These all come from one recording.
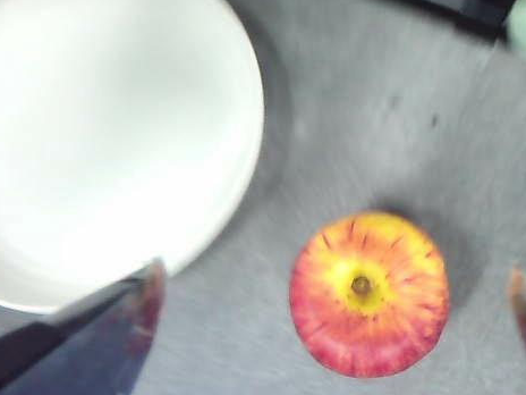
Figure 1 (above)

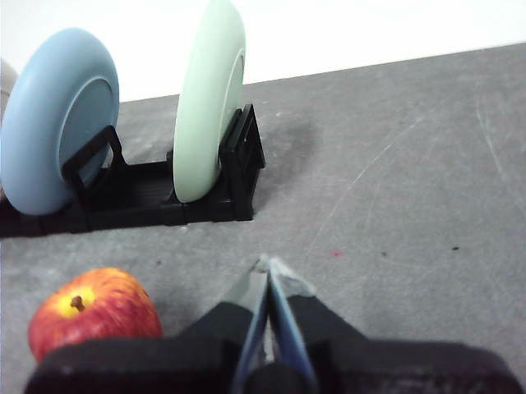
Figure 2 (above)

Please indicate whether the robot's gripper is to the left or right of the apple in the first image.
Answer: left
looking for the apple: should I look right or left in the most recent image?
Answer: left
